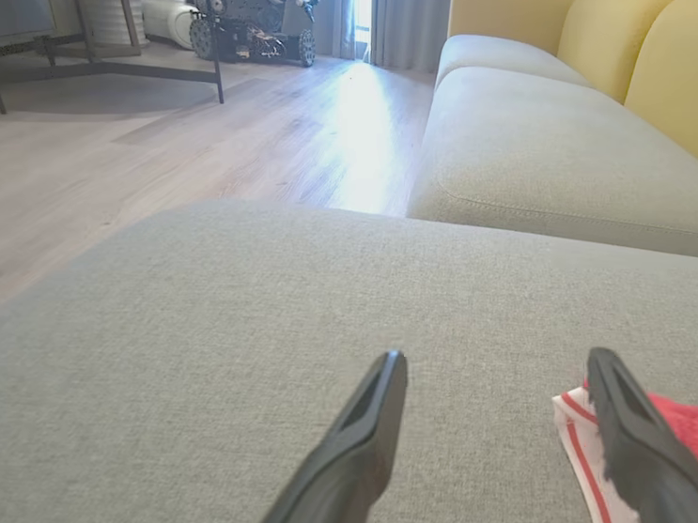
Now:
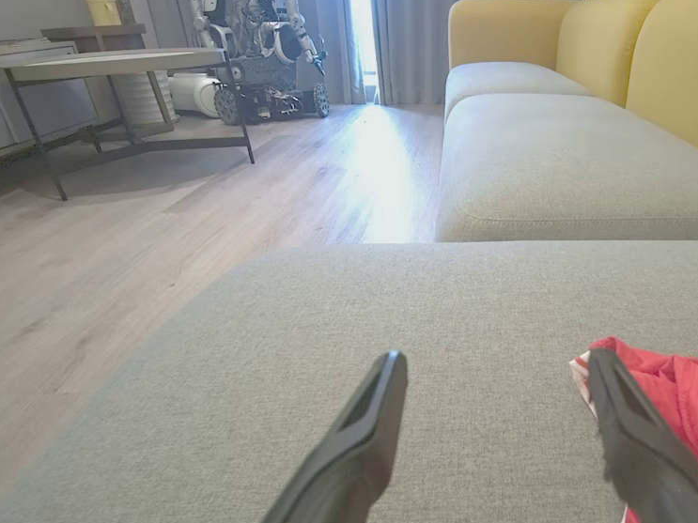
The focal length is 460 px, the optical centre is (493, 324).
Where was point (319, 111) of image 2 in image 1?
[303, 59]
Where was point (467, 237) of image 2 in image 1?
[442, 216]
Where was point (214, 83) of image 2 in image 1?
[192, 11]
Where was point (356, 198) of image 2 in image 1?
[329, 157]
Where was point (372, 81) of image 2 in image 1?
[364, 37]
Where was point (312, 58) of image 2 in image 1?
[302, 2]
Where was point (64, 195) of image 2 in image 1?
[3, 108]
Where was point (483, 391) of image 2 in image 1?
[435, 420]
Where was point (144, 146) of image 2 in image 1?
[102, 67]
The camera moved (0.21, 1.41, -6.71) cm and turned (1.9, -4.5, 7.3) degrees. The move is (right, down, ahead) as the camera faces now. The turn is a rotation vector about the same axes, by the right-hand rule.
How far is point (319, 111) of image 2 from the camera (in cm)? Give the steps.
In image 1: (303, 59)
Lens distortion: small
With the camera's turn undone = (303, 59) rotated by (-1.9, 4.5, -7.3) degrees = (318, 109)
Parallax in y = 109 − 111 = -2 px, too small to triangulate
Estimated depth ≈ 303.5 cm
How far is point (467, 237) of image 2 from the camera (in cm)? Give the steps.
In image 1: (442, 216)
Lens distortion: small
With the camera's turn undone = (442, 216) rotated by (-1.9, 4.5, -7.3) degrees = (466, 238)
Parallax in x = 466 − 467 = -1 px, too small to triangulate
Estimated depth ≈ 67.7 cm
